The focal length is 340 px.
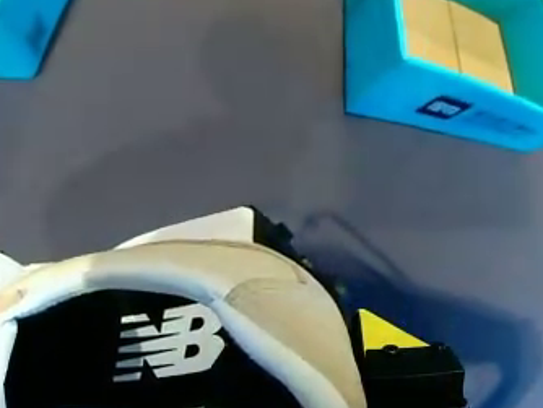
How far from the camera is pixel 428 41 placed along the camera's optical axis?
467 millimetres

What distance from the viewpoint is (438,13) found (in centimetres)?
48.4

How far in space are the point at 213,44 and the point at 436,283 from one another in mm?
425

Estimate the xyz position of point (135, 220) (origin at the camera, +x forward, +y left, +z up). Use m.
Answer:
(0.347, 0.146, -0.018)

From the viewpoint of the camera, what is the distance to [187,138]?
14.61 inches

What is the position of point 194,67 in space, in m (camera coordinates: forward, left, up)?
(0.383, 0.098, 0.161)

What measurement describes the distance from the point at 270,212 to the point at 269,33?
0.768ft

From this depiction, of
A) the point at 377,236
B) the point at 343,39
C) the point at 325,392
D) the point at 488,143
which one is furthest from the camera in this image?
the point at 488,143

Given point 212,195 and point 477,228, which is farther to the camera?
point 477,228

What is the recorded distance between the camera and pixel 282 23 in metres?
0.418

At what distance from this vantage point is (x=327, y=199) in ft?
1.298

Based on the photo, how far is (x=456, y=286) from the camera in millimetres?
417

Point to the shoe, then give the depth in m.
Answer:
(204,293), 0.083 m

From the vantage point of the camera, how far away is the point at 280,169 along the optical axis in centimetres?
38.8

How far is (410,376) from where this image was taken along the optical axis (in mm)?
75

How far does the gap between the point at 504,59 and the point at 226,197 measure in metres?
0.585

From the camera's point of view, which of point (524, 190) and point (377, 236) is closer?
point (377, 236)

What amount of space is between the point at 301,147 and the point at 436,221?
0.210 m
